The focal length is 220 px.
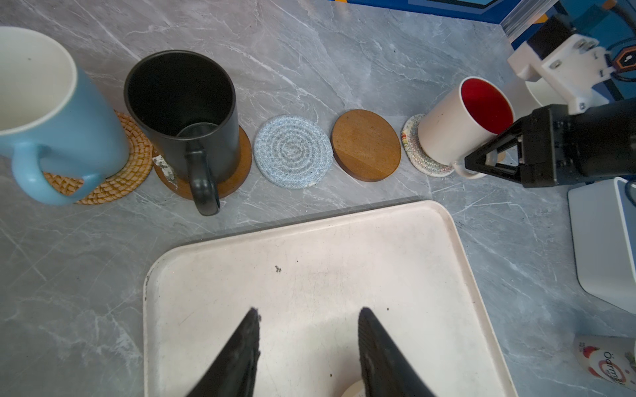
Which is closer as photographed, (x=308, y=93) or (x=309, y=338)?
(x=309, y=338)

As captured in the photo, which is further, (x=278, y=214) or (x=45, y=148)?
(x=278, y=214)

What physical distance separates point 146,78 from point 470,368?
0.446 metres

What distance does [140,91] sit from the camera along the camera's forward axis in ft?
0.595

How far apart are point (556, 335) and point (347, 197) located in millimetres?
352

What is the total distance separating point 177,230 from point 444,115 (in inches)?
13.68

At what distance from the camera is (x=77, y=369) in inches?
7.62

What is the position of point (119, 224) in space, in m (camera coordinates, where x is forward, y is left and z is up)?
(0.233, 0.200, -0.030)

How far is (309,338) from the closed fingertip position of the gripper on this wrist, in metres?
0.174

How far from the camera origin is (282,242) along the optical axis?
264 millimetres

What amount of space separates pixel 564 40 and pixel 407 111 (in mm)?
193

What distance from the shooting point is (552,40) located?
20.5 centimetres

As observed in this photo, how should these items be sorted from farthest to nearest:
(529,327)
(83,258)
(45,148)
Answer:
1. (529,327)
2. (83,258)
3. (45,148)

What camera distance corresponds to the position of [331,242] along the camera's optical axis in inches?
10.93

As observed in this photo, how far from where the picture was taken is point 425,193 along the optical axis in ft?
1.113

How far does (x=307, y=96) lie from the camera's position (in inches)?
13.45

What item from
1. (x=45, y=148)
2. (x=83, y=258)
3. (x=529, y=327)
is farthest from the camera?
(x=529, y=327)

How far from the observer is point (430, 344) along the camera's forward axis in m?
0.268

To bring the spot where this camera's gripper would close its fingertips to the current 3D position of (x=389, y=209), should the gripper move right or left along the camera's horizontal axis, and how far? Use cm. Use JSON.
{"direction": "right", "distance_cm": 10.7}

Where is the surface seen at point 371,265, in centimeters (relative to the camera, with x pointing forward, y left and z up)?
(28.1, -7.8, -8.4)

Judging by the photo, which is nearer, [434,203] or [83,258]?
[83,258]

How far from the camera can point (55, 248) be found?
0.215 meters

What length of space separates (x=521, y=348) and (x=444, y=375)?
0.133 m

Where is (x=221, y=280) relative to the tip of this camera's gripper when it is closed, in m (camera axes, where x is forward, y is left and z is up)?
(0.143, 0.094, -0.035)

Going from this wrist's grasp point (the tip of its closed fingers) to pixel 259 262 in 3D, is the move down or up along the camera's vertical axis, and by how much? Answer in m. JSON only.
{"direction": "down", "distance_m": 0.021}

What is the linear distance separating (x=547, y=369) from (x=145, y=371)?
18.81 inches

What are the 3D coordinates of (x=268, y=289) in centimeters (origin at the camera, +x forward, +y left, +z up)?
(24.5, 4.6, -9.8)
